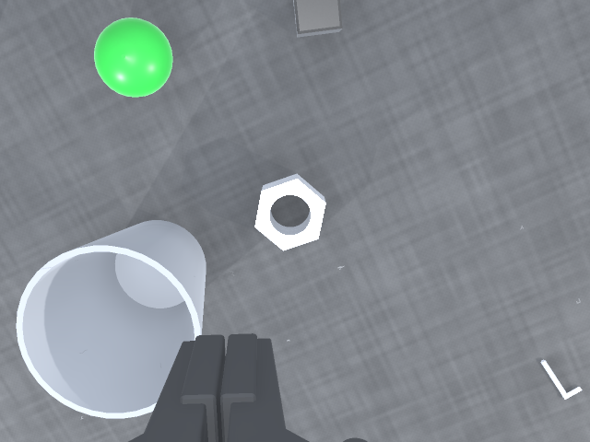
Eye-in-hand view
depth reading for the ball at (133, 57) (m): 0.303
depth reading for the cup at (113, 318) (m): 0.347
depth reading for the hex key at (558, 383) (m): 0.389
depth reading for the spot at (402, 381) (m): 0.392
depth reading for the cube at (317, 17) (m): 0.316
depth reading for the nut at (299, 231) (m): 0.351
